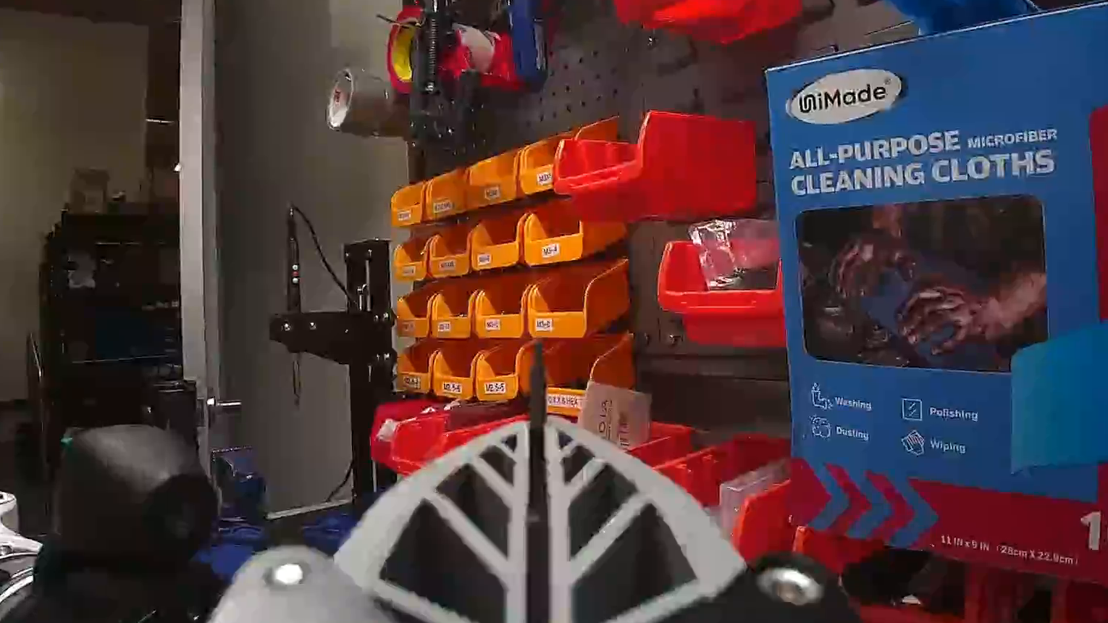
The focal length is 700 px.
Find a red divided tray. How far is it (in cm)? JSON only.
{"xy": [686, 166], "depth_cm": 54.6}
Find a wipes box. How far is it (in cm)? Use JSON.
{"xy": [988, 211], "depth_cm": 28.0}
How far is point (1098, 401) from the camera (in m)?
0.251
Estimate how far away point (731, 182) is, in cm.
58.4
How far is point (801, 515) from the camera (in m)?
0.352
